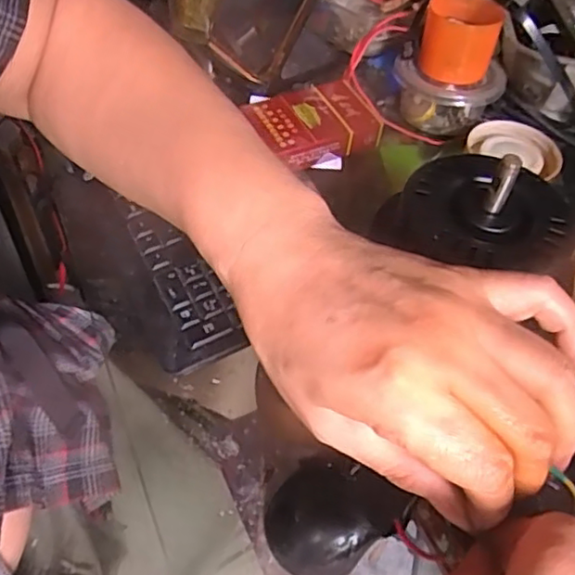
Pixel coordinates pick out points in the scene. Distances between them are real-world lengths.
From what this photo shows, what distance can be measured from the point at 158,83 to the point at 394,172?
0.238 meters

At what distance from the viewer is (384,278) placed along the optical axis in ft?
0.808

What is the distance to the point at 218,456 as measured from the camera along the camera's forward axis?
1.423 feet

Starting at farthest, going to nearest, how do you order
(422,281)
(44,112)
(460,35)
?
1. (460,35)
2. (44,112)
3. (422,281)

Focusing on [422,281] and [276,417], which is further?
[276,417]

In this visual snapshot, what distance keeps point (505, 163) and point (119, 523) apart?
1.409 feet

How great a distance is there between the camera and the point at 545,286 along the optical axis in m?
0.246

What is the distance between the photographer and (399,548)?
0.403m

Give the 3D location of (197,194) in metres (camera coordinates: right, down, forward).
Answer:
(-0.042, -0.044, 0.285)

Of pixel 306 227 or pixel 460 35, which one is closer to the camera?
pixel 306 227

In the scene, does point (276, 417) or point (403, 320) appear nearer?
point (403, 320)

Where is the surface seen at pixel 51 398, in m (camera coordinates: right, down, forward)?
(-0.173, 0.081, 0.456)

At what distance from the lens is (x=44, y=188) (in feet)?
3.624

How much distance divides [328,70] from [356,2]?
0.190 feet

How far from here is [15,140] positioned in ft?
3.442

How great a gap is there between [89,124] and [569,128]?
0.349 meters

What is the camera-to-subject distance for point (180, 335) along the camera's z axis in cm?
47.4

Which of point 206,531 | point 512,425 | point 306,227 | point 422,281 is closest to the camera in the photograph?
point 512,425

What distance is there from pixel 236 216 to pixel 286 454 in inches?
8.60

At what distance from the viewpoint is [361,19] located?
476 mm

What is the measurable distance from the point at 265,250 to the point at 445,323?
8.2cm

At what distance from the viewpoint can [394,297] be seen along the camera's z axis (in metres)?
0.237

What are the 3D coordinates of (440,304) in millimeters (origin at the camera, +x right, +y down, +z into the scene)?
(57, 6, 233)
